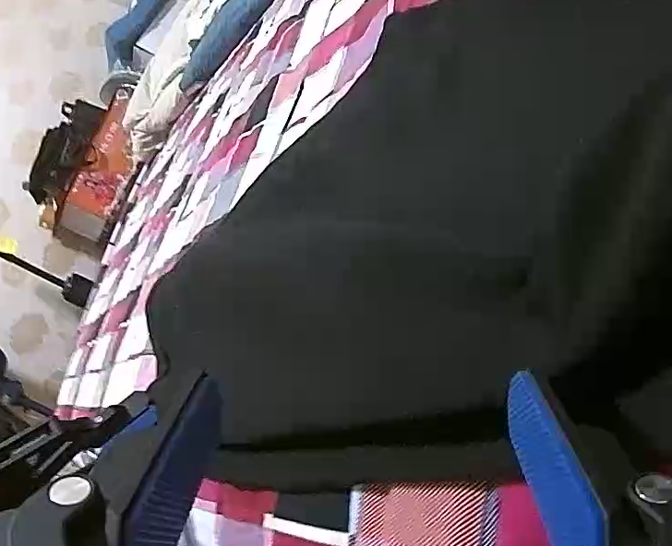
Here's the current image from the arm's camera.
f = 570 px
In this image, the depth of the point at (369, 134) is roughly 25.8 cm.
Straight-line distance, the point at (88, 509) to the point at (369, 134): 21.5 cm.
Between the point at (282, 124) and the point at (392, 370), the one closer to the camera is the point at (392, 370).
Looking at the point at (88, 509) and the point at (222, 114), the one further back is the point at (222, 114).
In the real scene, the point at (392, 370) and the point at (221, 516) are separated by 17.6 cm, point to point.
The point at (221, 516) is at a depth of 29.2 cm.
